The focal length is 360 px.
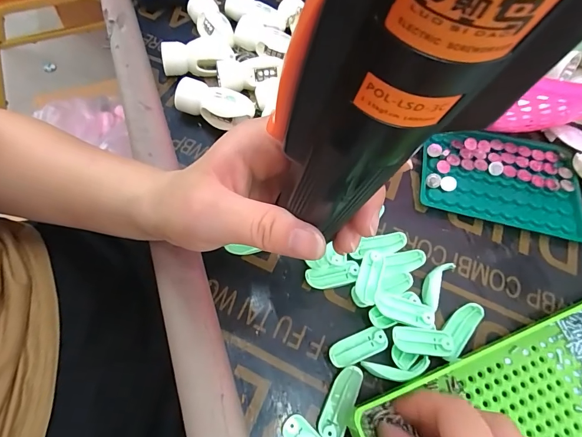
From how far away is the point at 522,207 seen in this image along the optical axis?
302 millimetres

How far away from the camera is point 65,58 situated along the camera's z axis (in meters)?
1.226

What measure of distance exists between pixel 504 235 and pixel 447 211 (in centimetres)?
4.4

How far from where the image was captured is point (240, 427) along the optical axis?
212 mm

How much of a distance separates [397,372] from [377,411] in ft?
0.090

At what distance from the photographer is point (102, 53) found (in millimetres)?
1232

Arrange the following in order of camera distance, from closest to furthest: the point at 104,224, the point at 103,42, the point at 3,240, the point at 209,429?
the point at 209,429 → the point at 104,224 → the point at 3,240 → the point at 103,42

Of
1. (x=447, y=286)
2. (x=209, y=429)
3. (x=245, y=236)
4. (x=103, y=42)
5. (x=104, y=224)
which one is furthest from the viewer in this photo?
(x=103, y=42)

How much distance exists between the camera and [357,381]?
0.225 m

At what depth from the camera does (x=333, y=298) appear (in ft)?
0.844

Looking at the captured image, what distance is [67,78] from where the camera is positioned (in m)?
1.254

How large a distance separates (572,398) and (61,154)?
37.2 cm

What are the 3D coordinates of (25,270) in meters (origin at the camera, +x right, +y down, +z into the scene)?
(-0.218, 0.042, 0.287)

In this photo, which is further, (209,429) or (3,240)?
(3,240)

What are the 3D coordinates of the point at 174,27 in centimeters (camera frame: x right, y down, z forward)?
(-12.6, -20.6, 36.8)

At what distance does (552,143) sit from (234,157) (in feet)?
1.015

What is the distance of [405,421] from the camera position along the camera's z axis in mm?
208

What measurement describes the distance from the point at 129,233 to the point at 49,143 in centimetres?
10.9

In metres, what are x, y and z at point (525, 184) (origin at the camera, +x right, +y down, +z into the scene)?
(0.194, -0.029, 0.309)

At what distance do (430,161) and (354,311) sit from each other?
14.8 centimetres

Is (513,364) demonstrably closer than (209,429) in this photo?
No

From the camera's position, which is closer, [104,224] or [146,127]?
[104,224]

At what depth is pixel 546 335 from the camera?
0.246 meters
